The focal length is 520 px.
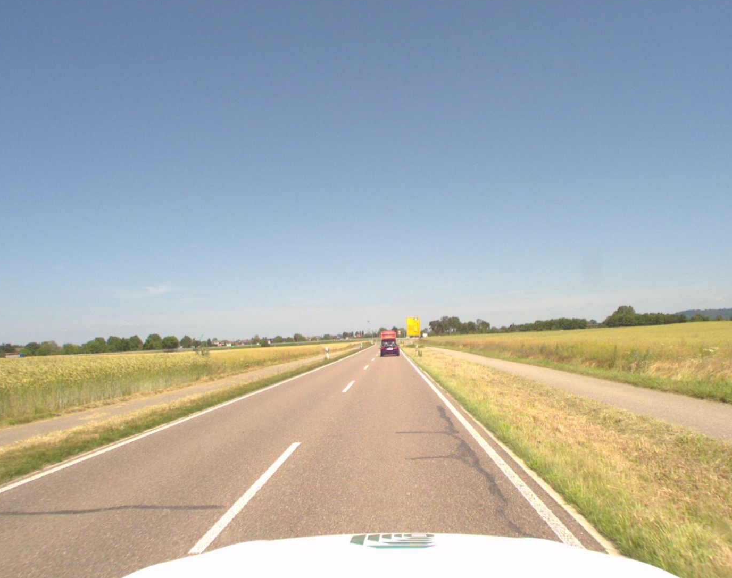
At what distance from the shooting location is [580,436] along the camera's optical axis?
765cm

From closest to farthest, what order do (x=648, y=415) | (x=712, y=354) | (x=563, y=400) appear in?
(x=648, y=415)
(x=563, y=400)
(x=712, y=354)

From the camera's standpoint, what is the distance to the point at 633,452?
6.64 meters

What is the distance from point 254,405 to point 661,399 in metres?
10.1

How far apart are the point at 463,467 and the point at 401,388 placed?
964cm

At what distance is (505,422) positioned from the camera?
836cm

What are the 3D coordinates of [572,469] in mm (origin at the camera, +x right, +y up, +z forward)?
(2292, -1971, 5482)

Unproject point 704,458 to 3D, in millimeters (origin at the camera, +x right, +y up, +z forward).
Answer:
(4436, -2185, 6431)

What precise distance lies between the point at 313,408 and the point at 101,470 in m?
5.66

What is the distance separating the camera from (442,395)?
44.8ft

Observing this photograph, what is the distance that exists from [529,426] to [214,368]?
91.7 ft

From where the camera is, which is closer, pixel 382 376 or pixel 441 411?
pixel 441 411

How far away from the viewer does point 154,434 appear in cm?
910

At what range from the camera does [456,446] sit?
713cm

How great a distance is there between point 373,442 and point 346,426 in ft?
5.08

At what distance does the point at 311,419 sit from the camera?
10069mm

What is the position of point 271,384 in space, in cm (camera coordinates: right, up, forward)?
(-364, -366, 1984)

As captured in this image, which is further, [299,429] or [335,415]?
[335,415]

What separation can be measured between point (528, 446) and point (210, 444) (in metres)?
4.75

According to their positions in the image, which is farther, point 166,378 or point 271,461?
point 166,378

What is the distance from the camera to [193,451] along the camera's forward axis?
7.34m

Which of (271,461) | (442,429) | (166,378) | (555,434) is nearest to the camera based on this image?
(271,461)

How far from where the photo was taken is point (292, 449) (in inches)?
284
